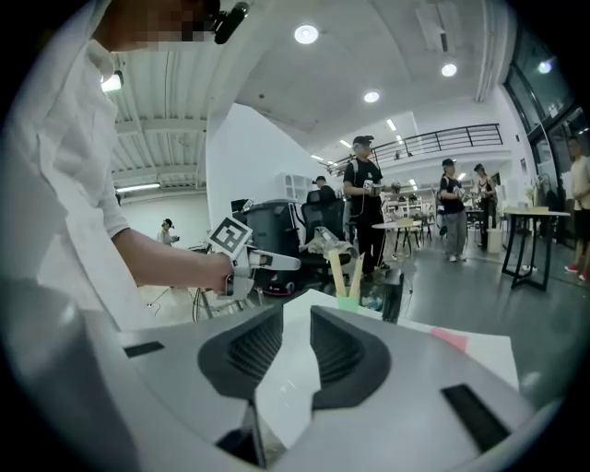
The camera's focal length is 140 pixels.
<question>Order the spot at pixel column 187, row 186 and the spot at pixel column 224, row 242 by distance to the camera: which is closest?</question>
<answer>spot at pixel column 224, row 242</answer>
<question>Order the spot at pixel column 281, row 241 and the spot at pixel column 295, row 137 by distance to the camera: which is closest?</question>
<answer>spot at pixel column 281, row 241</answer>
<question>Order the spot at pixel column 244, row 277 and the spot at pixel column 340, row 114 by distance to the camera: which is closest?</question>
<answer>spot at pixel column 244, row 277</answer>
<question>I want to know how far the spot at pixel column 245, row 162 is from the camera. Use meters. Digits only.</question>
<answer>2.41</answer>
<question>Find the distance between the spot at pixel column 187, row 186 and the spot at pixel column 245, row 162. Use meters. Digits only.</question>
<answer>2.73</answer>
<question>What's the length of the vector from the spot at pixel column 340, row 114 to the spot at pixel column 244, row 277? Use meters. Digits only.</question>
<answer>7.20</answer>
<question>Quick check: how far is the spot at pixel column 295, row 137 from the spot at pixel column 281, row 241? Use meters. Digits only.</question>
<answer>6.38</answer>
